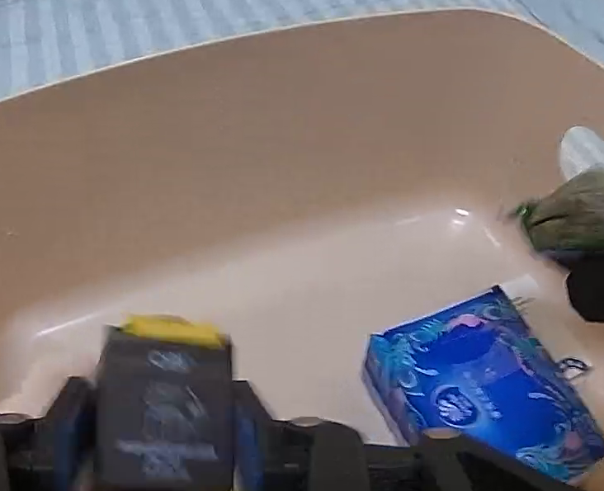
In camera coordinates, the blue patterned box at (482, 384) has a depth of 22.2 centimeters.
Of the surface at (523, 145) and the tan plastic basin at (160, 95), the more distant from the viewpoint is the surface at (523, 145).
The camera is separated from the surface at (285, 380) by 25.5 centimeters.
